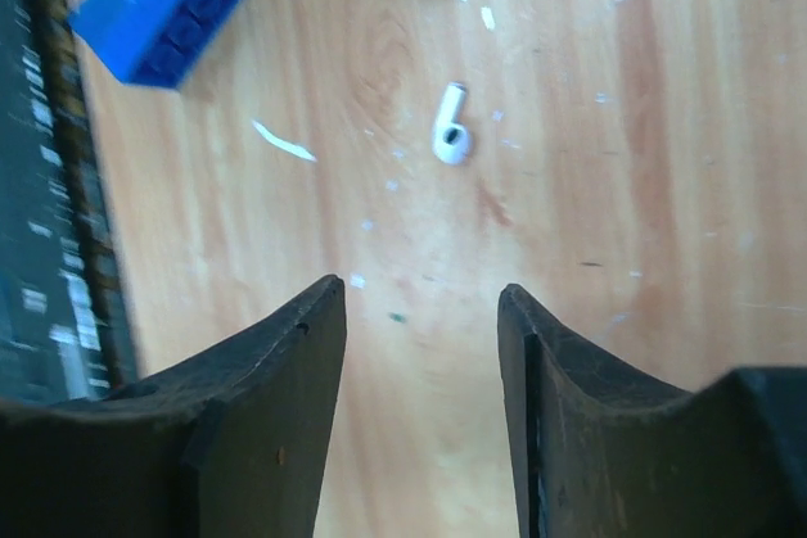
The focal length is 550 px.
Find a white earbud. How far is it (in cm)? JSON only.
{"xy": [452, 140], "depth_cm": 22.8}
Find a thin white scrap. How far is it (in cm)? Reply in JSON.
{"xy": [293, 149], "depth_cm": 25.1}
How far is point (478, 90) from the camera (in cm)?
22.3
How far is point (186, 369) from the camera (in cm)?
9.0
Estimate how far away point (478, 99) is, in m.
0.223
